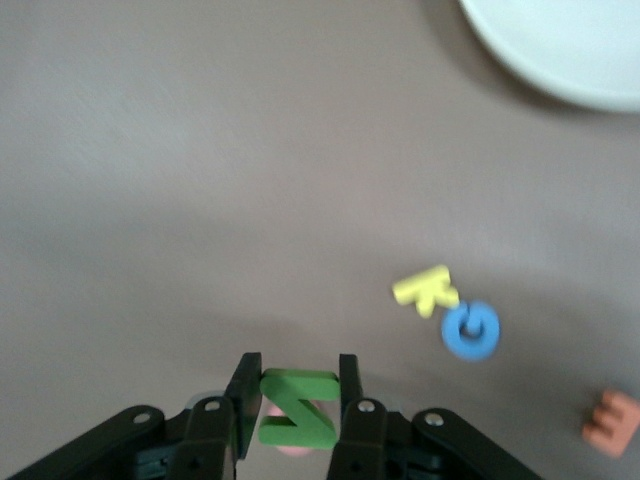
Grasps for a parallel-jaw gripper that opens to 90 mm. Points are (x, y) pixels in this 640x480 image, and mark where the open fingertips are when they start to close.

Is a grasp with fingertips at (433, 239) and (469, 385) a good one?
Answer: Yes

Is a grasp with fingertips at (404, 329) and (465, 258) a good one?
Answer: Yes

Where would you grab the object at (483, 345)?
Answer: [[426, 344], [472, 282]]

